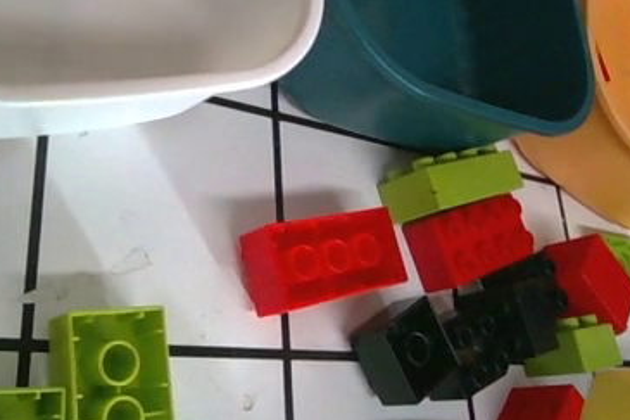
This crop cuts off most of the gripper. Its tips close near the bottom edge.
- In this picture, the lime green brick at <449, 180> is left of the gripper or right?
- right
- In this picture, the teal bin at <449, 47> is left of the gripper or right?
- right
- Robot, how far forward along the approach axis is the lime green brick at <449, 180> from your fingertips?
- approximately 19 centimeters
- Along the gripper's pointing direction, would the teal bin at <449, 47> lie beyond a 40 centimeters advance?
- no
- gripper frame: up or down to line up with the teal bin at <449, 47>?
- down
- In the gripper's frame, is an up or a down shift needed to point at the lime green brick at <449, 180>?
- down
